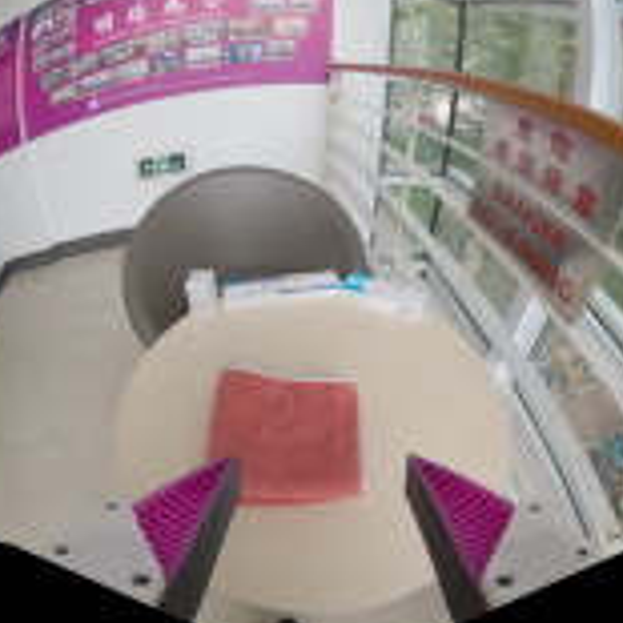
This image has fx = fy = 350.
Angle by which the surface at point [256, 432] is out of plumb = 88 deg
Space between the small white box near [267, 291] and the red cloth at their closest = 19.1 cm
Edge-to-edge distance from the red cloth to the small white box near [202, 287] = 17.5 cm
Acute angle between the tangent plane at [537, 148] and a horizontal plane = 90 deg
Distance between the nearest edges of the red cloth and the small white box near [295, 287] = 20.6 cm
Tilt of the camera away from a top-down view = 48 deg
